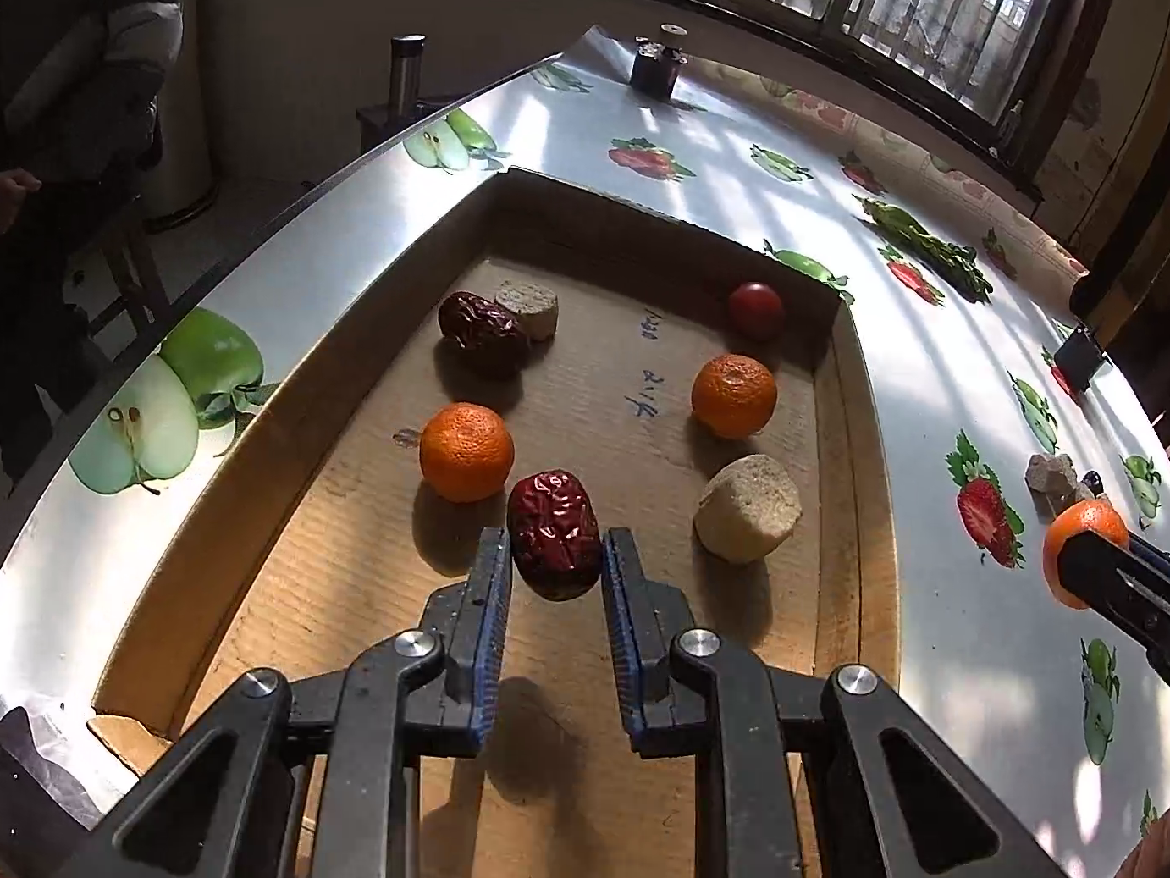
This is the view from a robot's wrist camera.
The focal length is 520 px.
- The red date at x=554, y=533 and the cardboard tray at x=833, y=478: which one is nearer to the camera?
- The red date.
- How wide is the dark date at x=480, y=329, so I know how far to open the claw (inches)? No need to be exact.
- It measures about 1 inch.
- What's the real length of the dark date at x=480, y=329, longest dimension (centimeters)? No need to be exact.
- Somewhere around 4 centimeters.
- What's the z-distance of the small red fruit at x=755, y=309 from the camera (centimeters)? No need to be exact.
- Roughly 24 centimeters.
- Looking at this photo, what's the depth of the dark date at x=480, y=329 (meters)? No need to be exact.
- I'd say 0.19 meters.
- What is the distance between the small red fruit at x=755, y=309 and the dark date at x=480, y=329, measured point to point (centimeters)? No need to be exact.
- ~14 centimeters
